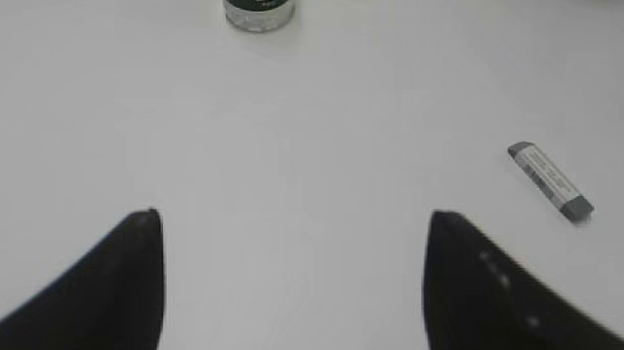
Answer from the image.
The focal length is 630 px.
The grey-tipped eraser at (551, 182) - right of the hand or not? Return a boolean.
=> True
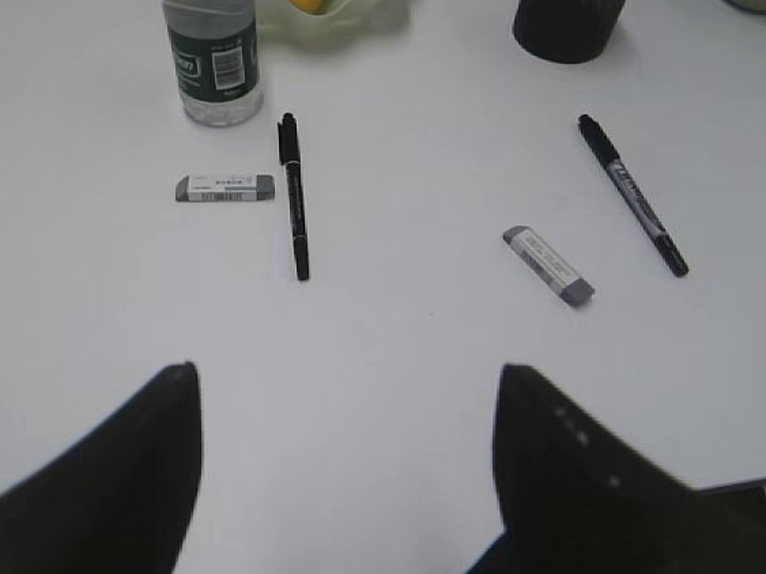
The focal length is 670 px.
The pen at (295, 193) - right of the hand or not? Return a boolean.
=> False
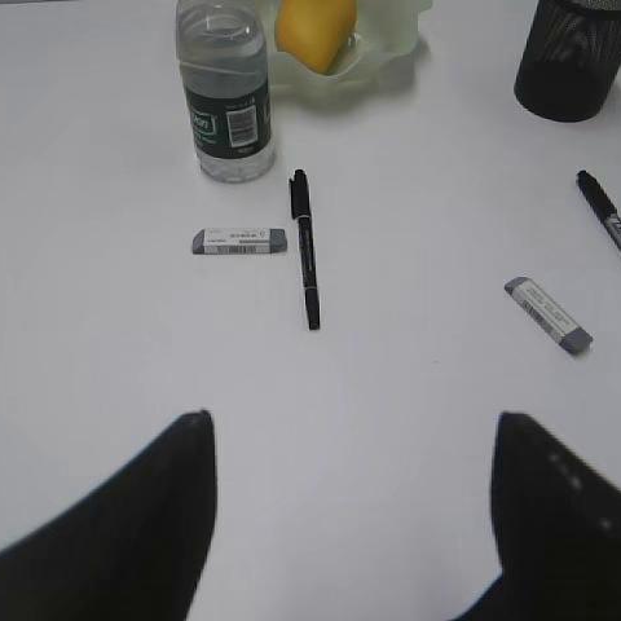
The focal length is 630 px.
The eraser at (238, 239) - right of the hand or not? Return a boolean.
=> False
